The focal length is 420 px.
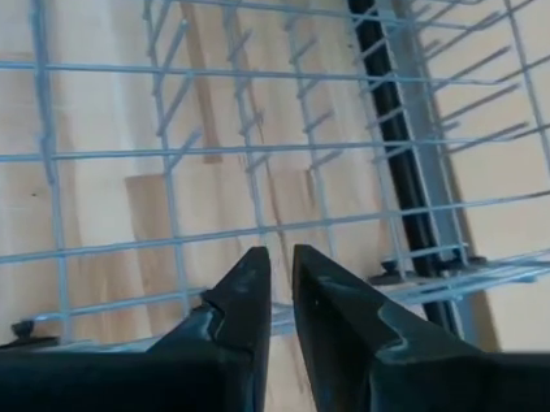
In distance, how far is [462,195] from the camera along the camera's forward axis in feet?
1.61

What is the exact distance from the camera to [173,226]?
1.103 feet

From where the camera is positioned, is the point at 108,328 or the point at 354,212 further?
the point at 354,212

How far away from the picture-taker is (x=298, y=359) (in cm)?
36.6

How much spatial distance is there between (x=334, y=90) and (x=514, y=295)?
11.99 inches

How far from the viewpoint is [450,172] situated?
1.608ft

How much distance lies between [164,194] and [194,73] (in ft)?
0.37

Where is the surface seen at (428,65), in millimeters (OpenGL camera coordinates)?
(178, 164, -506)

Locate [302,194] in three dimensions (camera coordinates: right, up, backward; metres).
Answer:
(0.025, 0.011, -0.400)

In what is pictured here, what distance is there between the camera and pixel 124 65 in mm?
345

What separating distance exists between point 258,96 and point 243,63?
0.116ft

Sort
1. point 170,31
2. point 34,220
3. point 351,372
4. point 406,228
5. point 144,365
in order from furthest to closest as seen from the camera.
point 406,228 → point 170,31 → point 34,220 → point 351,372 → point 144,365

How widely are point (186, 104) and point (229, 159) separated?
61 millimetres

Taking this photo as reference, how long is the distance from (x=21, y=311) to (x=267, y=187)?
0.22 metres

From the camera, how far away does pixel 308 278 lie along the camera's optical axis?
0.296ft

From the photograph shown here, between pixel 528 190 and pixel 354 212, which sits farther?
pixel 528 190

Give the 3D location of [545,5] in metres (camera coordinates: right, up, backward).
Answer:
(0.357, 0.266, -0.585)

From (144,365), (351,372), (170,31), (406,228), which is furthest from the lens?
(406,228)

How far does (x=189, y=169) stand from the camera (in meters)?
0.35

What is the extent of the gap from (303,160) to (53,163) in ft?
0.72

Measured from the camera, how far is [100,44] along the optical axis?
339mm

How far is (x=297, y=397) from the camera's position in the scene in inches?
14.12

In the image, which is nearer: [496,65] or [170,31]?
[170,31]
